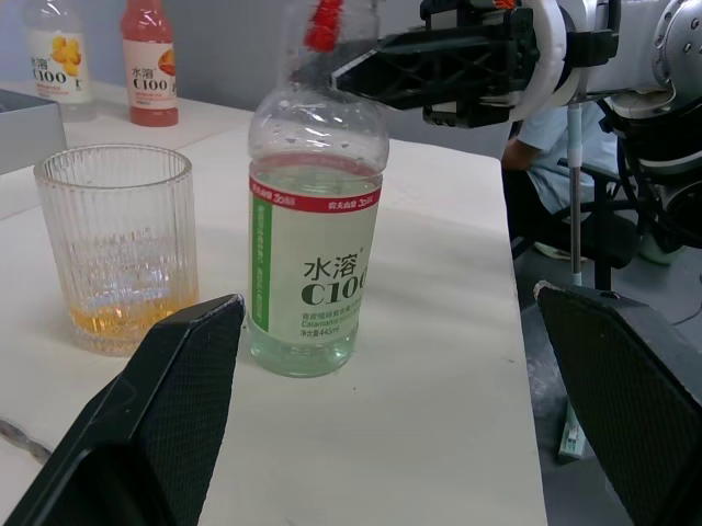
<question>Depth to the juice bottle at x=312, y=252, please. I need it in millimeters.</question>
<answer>About 196 mm from the camera.</answer>
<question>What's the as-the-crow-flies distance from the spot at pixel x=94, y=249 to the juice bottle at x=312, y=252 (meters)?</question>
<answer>Just about 0.099 m.</answer>
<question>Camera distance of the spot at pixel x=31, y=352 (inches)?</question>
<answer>Roughly 8.7 in from the viewpoint.</answer>
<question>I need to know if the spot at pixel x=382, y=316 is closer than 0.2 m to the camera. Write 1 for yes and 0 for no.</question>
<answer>0</answer>
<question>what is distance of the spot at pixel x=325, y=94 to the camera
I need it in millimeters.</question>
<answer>174 mm or so.</answer>
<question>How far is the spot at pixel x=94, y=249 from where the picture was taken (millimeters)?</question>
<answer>It's roughly 195 mm from the lens.</answer>
